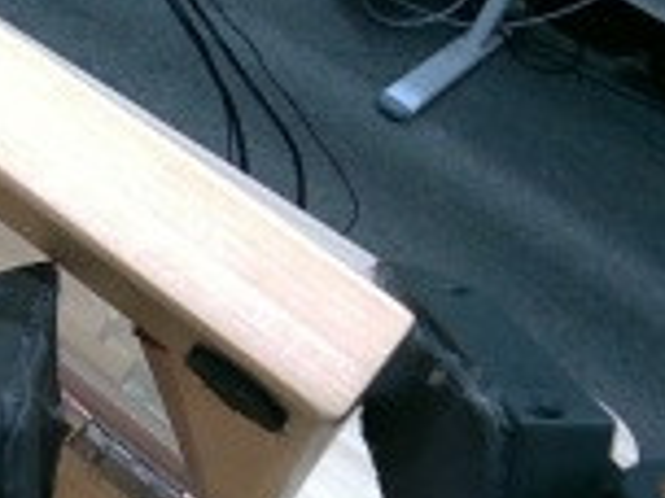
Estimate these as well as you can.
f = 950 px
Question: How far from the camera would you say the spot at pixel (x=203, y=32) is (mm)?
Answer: ~1797 mm

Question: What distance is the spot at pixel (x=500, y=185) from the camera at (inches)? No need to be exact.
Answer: ~71 in

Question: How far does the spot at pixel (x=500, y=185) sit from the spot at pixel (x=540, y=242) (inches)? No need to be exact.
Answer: ~5 in

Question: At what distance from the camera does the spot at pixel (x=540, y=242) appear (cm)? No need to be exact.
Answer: ~173 cm

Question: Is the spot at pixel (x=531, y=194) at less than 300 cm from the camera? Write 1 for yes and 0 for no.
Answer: 1

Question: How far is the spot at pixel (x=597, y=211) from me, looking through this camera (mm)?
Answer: ~1864 mm

